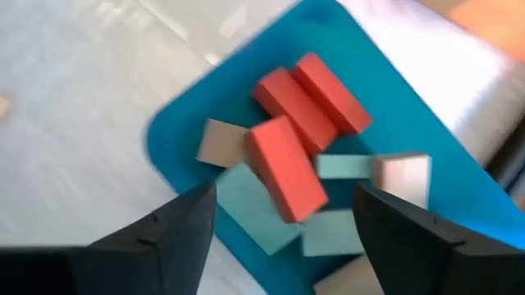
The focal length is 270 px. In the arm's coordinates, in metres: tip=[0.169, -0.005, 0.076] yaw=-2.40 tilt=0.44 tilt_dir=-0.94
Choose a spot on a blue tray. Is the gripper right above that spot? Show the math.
Blue tray: pixel (464, 197)
Where the gripper would land: (275, 184)
Gap right in the picture: about 0.118 m
Gap up in the picture: about -0.009 m
Picture right, in the arm's axes = (cos(yaw), sin(yaw)) = (cos(-2.40), sin(-2.40)) = (-0.737, -0.675)
Picture up, in the arm's axes = (-sin(yaw), cos(yaw)) = (0.675, -0.737)
Move = gap right * picture right + gap up * picture up = 0.118 * (-0.737, -0.675) + (-0.009) * (0.675, -0.737) = (-0.093, -0.073) m
Goal = tip + move = (0.169, -0.005) + (-0.093, -0.073) = (0.076, -0.078) m
Length of the move = sqrt((-0.093)^2 + (-0.073)^2) = 0.118 m
Lined up (within 0.02 m)? 0.118 >= 0.02, so no
